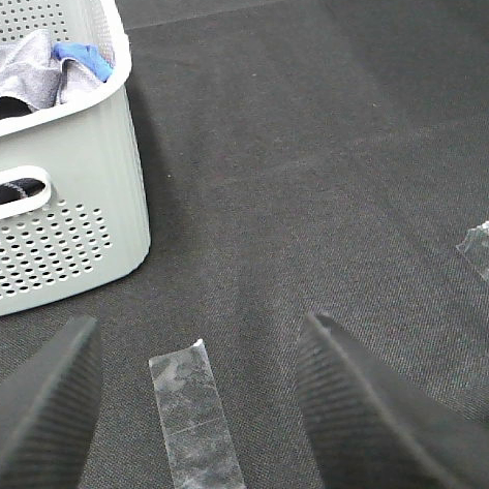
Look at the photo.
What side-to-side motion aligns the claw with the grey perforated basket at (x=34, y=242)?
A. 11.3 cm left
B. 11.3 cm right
A. 11.3 cm left

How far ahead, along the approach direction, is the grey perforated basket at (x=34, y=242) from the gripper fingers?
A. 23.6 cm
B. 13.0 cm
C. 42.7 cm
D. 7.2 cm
A. 23.6 cm

